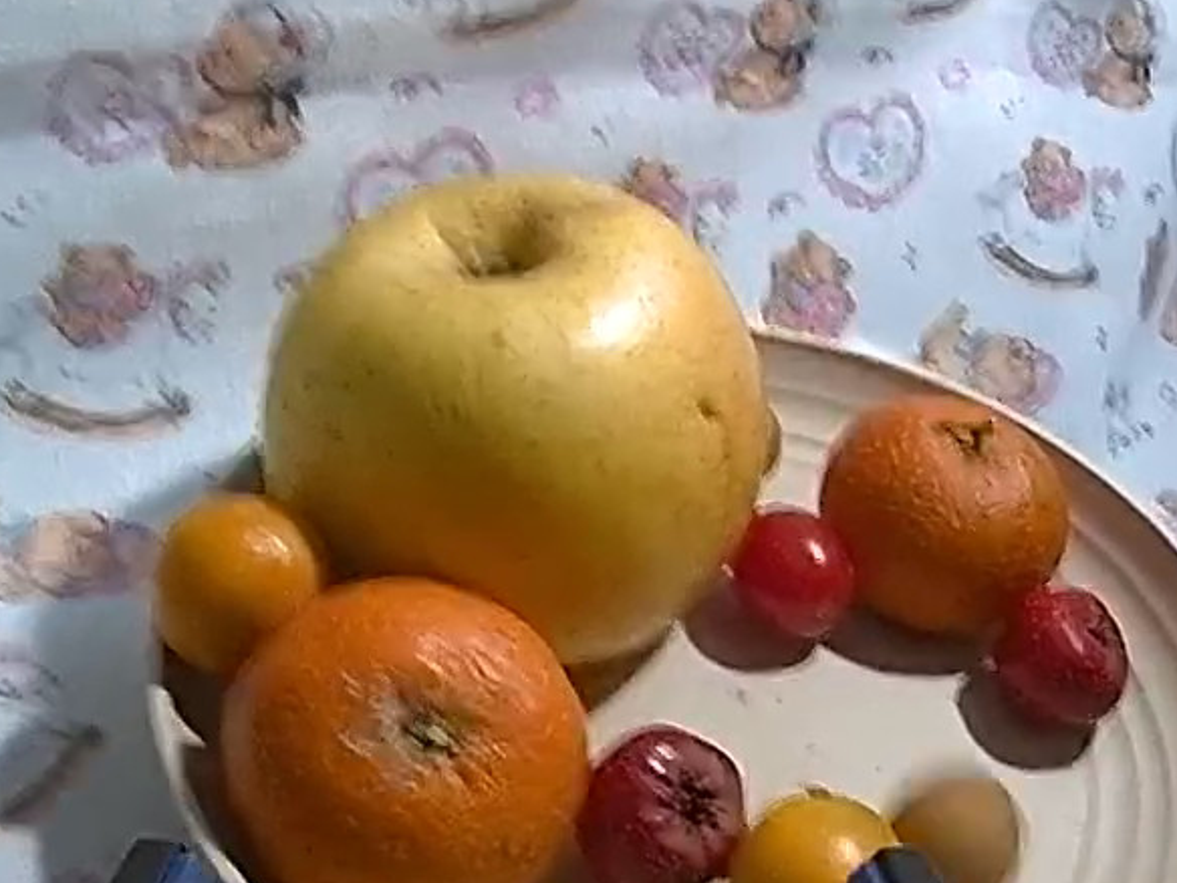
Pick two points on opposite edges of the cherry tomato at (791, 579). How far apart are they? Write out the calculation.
True span ≈ 2.2 cm
Endpoints: (755, 627), (829, 529)
Span in the image = √((829 − 755)² + (627 − 529)²) = 123 px
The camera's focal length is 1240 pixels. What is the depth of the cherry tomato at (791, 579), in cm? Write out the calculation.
Depth = focal length × true span / span in the image = 1240 × 2.2 / 123 = 22.2 cm
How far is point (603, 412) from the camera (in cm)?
17.7
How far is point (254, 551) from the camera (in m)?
0.179
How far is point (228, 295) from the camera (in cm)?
25.6
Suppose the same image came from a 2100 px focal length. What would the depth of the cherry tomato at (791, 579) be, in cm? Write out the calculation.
Depth = focal length × true span / span in the image = 2100 × 2.2 / 123 = 37.6 cm
